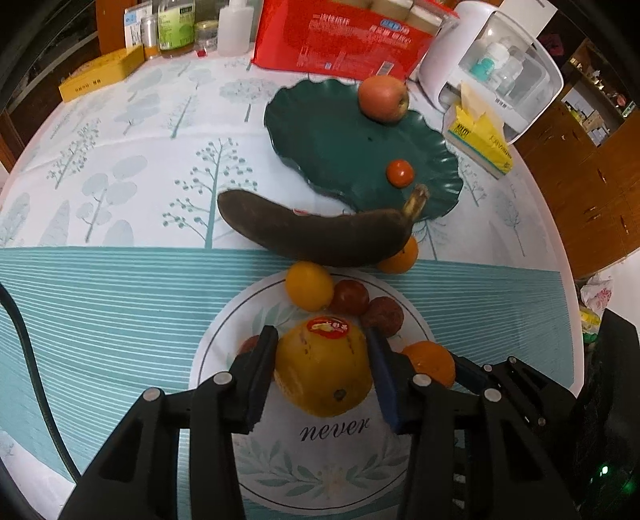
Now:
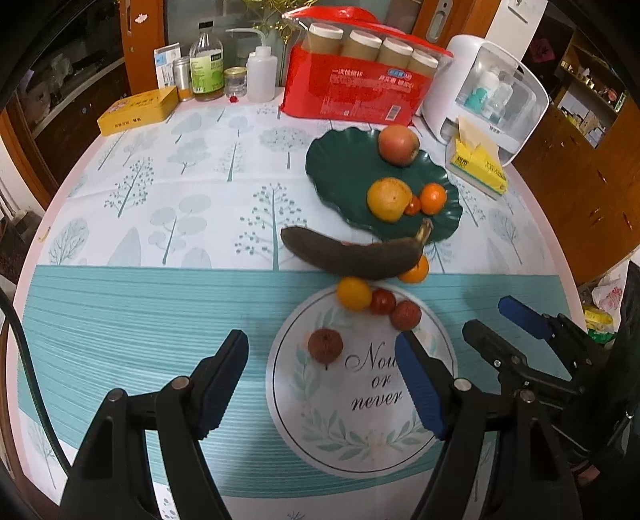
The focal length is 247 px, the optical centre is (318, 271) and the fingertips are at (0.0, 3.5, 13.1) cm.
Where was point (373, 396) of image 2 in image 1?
[330, 424]
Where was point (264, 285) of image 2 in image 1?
[191, 268]
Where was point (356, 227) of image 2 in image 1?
[322, 193]
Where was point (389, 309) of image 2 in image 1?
[359, 309]
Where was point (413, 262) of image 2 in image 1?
[398, 243]
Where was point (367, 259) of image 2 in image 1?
[329, 235]
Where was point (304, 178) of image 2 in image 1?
[263, 132]
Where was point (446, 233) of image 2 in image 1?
[442, 209]
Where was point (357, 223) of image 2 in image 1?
[322, 188]
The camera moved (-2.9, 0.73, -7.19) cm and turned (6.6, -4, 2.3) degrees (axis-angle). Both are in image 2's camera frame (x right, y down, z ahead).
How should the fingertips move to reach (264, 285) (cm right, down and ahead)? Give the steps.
In image 1: (191, 268)
Lens distortion: too large to triangulate
Estimated depth: about 24.6 cm
Right of the camera = (x - centre x) * depth / focal length = (264 - 318) * 24.6 / 247 = -5.4 cm
Down from the camera = (y - centre y) * depth / focal length = (285 - 271) * 24.6 / 247 = 1.4 cm
From the fingertips = (right, down, depth) - fingertips = (-5.4, 1.4, 24.6) - (0.0, 3.5, 13.1) = (-5.4, -2.1, 11.5) cm
If I closed now, would that point be between the fingertips? no
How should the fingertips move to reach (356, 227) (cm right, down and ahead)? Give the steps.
In image 1: (322, 193)
Lens distortion: small
With the camera's turn undone = (322, 193) rotated by (-6.6, 4, -2.3) degrees = (336, 223)
Parallax in x = 336 - 356 = -20 px
Pixels from centre = 336 - 318 = 18 px
Depth = (focal length * move right - pixels from centre * move ahead) / parallax = (247 * (-2.9) - 18 * (-7.19)) / (-20) = (-716.3 - (-129.42)) / (-20) = -586.88 / (-20) = 29.3 cm
Right of the camera = (x - centre x) * depth / focal length = (356 - 318) * 29.3 / 247 = 4.5 cm
Down from the camera = (y - centre y) * depth / focal length = (227 - 271) * 29.3 / 247 = -5.2 cm
From the fingertips = (right, down, depth) - fingertips = (4.5, -5.2, 29.3) - (0.0, 3.5, 13.1) = (4.5, -8.7, 16.2) cm
If I closed now, would that point be between the fingertips? no
